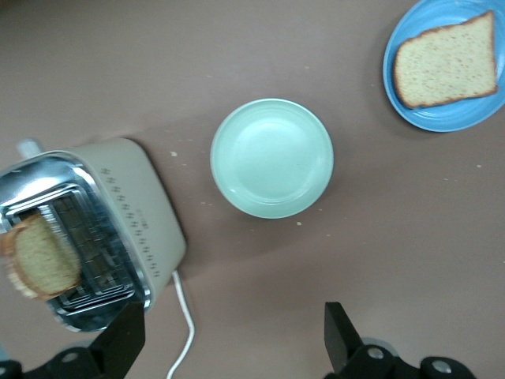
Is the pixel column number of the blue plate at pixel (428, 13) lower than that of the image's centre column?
no

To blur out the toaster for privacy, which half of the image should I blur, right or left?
left

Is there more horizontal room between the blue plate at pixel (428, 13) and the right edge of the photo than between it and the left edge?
no

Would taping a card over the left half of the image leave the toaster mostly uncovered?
no

